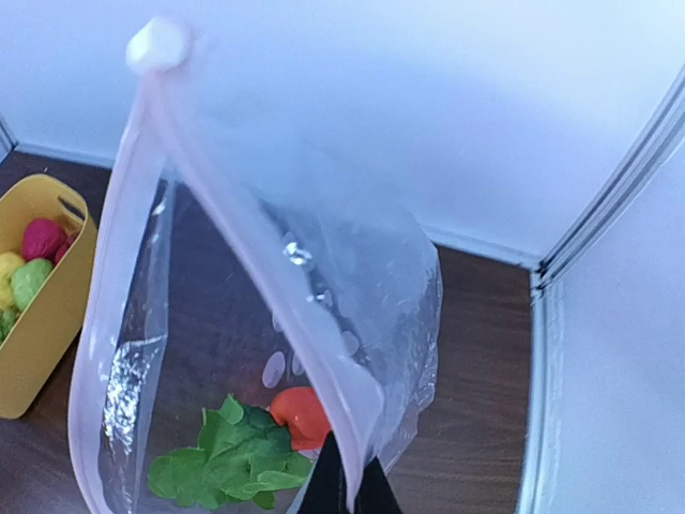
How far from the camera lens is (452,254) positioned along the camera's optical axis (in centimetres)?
49.3

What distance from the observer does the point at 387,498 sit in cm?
6.1

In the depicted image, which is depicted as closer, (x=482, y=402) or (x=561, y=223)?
(x=482, y=402)

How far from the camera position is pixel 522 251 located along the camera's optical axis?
0.512 m

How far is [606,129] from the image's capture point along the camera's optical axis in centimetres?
32.0

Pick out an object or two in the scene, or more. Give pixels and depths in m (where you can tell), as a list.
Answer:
- yellow basket [43,321]: 0.301 m
- pale pink zipper [321,369]

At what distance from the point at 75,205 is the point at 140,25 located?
244mm

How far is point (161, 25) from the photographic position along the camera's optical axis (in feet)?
1.103

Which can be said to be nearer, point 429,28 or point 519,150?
point 429,28

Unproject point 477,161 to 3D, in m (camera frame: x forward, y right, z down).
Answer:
(0.413, 0.158, -0.114)

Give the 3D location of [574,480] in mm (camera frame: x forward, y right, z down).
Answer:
(300, 257, 255)

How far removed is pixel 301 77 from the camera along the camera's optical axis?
37.6 centimetres

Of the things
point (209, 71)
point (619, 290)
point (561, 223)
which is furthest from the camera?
point (561, 223)

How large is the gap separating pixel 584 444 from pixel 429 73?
443 millimetres

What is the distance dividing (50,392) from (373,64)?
1.816ft

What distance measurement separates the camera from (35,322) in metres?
0.290

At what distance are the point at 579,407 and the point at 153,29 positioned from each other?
686mm

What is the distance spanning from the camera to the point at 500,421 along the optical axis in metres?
0.370
